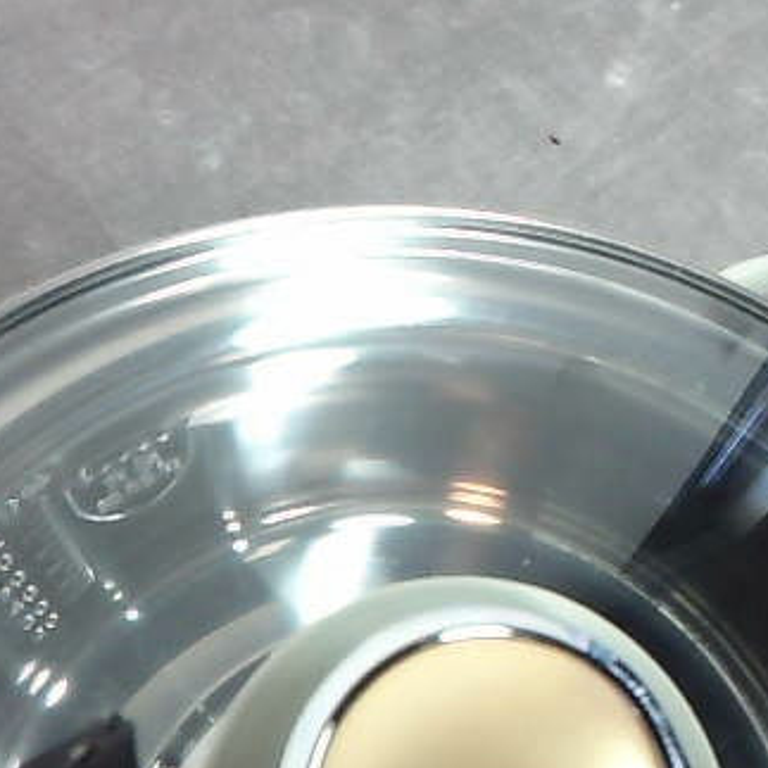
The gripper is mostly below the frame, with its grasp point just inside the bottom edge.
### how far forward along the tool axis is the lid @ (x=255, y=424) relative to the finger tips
~9.5 centimeters

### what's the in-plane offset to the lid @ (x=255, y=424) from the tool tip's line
Left by 4.1 centimeters, up by 1.5 centimeters

